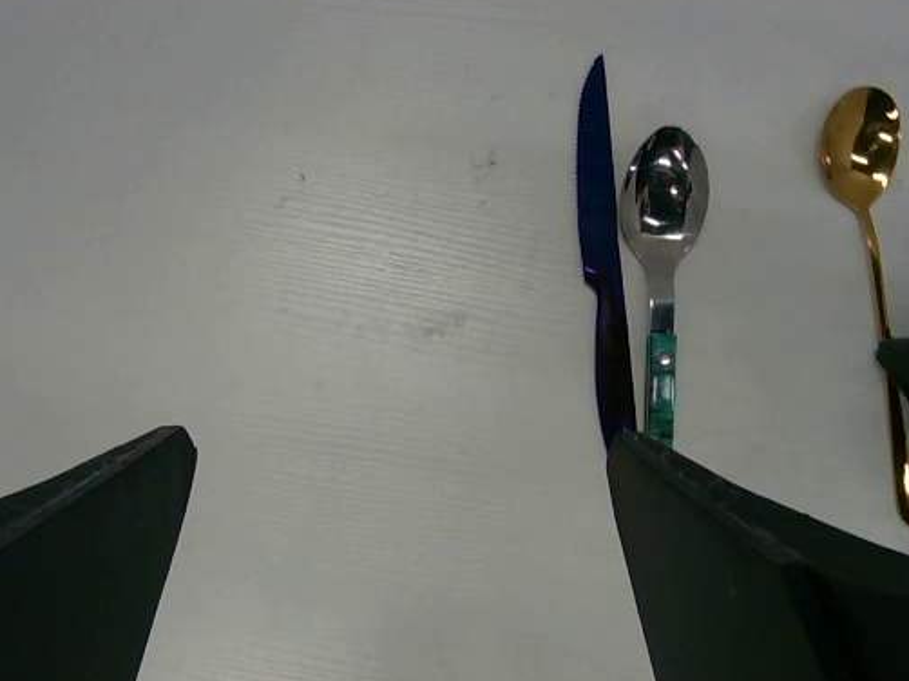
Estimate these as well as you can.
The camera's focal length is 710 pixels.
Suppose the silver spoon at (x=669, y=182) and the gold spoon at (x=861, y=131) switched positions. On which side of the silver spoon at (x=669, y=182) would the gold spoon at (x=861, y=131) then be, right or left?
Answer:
left
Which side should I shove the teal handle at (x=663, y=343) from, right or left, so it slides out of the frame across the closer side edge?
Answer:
left
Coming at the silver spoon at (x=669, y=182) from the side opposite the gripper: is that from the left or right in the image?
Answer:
right
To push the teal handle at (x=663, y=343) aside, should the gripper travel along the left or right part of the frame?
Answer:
right
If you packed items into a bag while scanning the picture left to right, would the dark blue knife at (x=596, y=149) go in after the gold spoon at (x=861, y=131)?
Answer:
no
